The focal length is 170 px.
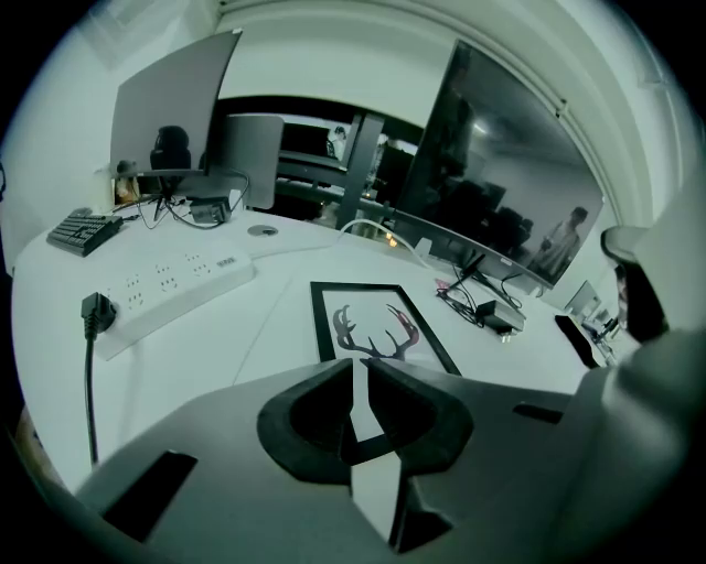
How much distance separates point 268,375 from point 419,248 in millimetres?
439

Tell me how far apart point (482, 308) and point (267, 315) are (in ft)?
1.124

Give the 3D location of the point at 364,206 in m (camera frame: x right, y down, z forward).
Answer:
(0.065, -0.513, 1.098)

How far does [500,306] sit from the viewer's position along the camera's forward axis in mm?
235

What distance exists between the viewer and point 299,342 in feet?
0.517

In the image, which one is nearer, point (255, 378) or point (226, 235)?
point (255, 378)

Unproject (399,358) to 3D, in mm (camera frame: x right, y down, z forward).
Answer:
(49, 86, 169)

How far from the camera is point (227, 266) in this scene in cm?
17.4

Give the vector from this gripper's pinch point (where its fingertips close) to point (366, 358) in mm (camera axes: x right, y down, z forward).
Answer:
(4, 27, 51)

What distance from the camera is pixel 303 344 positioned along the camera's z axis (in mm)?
157

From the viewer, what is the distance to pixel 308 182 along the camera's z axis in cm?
67.7

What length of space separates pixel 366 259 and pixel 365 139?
52.8 cm

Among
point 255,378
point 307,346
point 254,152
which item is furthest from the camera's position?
point 254,152

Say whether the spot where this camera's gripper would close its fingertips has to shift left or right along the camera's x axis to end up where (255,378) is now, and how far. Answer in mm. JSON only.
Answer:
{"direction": "left", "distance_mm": 91}

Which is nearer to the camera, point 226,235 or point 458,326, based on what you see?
point 458,326

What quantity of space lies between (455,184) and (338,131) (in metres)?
0.573

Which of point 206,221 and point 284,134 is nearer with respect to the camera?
point 206,221

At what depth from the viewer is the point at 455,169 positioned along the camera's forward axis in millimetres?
223

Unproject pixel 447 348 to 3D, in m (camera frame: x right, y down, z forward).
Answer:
(0.125, 0.094, 0.201)

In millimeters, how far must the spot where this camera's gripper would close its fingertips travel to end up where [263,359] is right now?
95

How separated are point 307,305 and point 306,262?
3.99 inches

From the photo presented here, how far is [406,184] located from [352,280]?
187mm

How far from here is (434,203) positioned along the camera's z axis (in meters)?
0.264

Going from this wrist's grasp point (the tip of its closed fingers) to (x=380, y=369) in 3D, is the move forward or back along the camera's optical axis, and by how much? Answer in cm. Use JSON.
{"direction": "back", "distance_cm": 1.9}

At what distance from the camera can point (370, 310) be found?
8.85 inches

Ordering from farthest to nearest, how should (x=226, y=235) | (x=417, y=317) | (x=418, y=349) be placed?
1. (x=226, y=235)
2. (x=417, y=317)
3. (x=418, y=349)

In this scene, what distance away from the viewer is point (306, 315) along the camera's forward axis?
18.8cm
